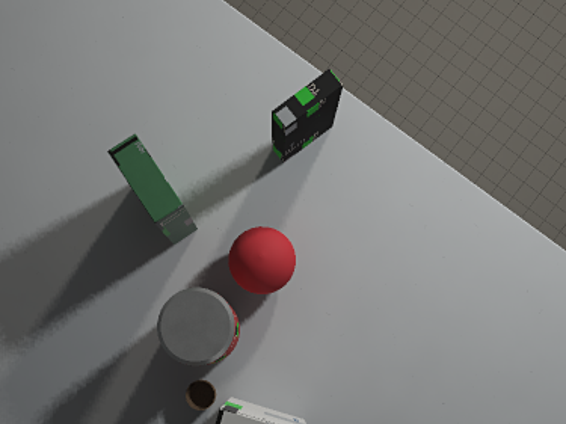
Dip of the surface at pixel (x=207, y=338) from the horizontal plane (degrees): 0
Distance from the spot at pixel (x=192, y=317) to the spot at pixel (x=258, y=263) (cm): 9.3
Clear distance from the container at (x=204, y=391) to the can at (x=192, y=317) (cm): 1.6
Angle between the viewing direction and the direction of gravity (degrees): 11
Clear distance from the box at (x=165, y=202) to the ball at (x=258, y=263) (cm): 4.7
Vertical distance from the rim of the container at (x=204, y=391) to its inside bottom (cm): 2.0
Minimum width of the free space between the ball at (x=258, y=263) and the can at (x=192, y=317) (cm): 2.2
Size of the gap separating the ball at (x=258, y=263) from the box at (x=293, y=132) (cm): 8.2
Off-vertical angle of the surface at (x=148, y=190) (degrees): 90
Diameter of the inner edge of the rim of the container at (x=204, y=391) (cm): 2.9
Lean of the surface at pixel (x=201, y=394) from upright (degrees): 89
